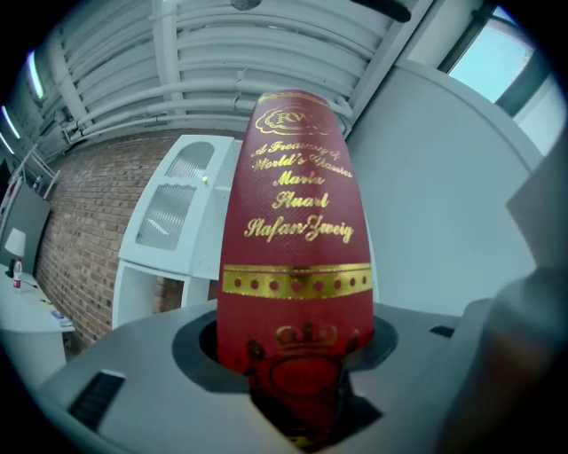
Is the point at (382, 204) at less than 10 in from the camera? no
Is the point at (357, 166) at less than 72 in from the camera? yes
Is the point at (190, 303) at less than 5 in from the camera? no
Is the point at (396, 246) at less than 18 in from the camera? no
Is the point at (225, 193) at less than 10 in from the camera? no
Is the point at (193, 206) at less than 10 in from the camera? no
